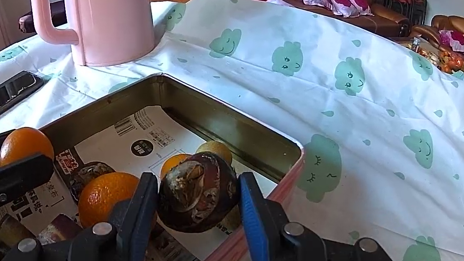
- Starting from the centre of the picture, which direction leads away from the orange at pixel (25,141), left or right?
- Right
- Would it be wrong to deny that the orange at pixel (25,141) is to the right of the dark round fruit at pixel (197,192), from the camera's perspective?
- No
